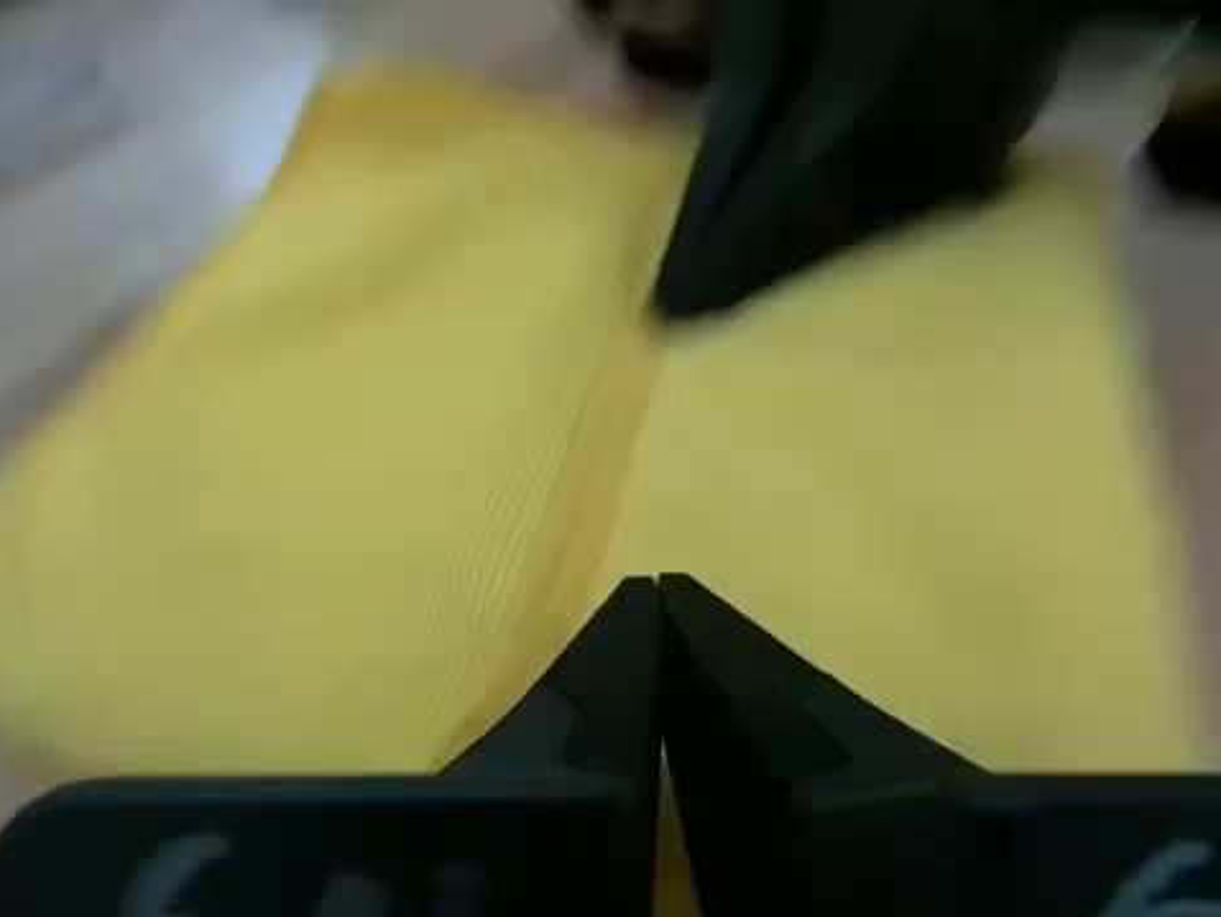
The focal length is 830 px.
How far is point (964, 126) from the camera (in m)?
0.18
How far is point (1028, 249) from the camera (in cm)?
19.4
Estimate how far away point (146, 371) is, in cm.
19.2
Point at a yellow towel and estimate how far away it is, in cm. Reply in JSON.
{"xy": [274, 565], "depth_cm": 15.2}
